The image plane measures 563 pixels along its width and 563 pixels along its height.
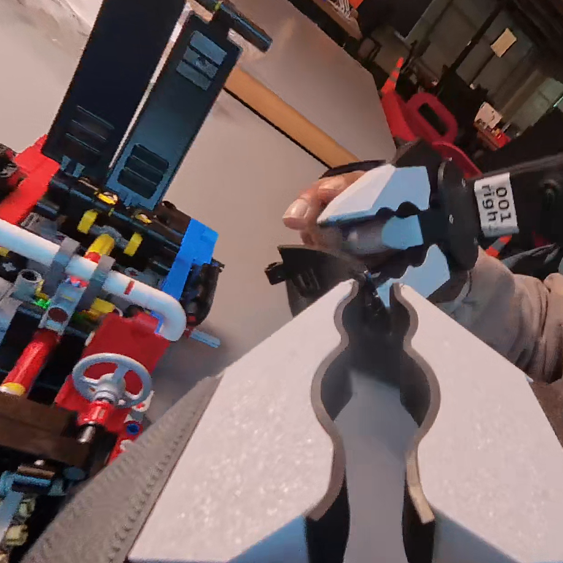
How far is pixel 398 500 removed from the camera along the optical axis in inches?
10.68

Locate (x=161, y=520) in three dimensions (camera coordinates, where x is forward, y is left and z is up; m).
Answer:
(0.070, 0.016, -0.034)

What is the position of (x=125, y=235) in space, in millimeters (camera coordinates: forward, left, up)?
(248, 67, 18)

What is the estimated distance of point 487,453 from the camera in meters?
0.072

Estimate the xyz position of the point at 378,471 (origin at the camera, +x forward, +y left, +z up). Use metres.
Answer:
(0.281, -0.059, -0.116)

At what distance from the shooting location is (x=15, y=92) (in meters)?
0.380

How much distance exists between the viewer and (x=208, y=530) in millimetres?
68

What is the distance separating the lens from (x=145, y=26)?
0.698 ft

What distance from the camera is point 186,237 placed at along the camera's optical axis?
0.268m

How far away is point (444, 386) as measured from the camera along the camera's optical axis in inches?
3.49

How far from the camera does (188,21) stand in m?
0.228

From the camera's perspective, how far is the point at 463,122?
4653 millimetres
